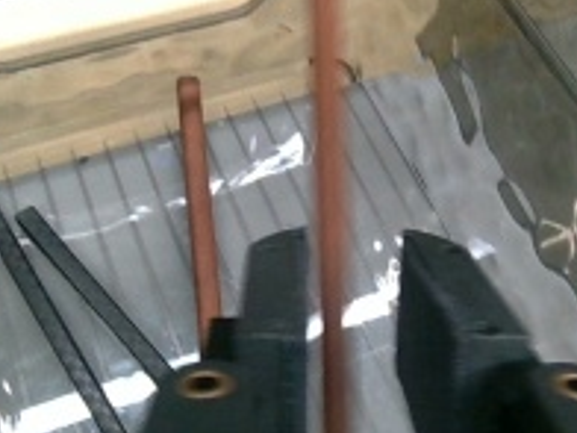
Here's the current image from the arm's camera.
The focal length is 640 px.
Query: Is the camera more than 0.3 m away from pixel column 525, row 101?
Options: Yes | No
Result: No
Query: Is the camera more than 0.5 m away from pixel column 254, row 125?
Options: Yes | No
Result: No
Query: Is the camera more than 0.49 m away from pixel column 375, row 181?
Options: No | Yes
Result: No
Query: Is the camera more than 0.4 m away from pixel column 454, row 22?
Options: No | Yes
Result: No
